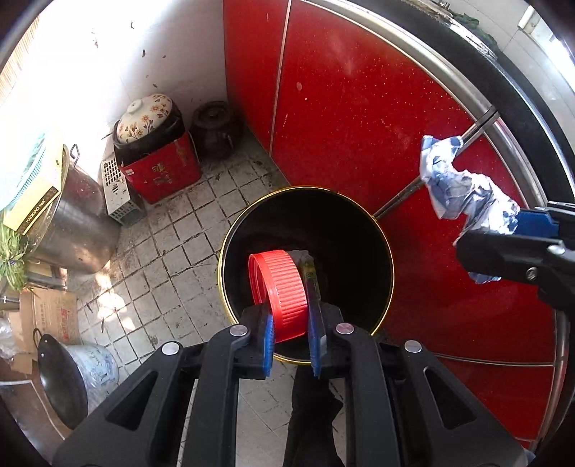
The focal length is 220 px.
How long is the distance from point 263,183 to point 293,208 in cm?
55.0

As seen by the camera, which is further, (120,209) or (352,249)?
(120,209)

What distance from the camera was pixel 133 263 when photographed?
0.70 meters

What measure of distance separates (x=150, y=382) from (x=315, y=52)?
45.7cm

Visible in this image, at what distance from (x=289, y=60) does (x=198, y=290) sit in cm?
74.2

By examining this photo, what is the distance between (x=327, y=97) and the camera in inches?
13.92

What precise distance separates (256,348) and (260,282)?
4.6 cm

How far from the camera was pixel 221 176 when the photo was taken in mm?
864

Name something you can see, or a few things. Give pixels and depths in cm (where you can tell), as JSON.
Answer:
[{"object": "ribbed red lid", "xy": [279, 293], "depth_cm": 9.5}, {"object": "round black trash bin", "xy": [359, 223], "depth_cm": 33.3}, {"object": "steel stockpot", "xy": [68, 216]}, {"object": "wok", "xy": [61, 381]}, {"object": "flowered pot", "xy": [143, 121], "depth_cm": 51.1}]

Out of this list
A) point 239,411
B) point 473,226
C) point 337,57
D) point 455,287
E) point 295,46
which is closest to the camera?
point 473,226

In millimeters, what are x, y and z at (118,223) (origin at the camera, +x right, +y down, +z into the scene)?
(-685, -38, 693)

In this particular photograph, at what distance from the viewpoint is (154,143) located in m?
0.55

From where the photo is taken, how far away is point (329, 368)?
0.06 m

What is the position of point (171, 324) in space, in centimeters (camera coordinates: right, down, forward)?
(-41.8, 32.9, 66.0)

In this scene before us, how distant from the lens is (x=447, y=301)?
0.32 meters

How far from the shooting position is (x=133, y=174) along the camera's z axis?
584 millimetres

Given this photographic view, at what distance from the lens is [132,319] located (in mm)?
636
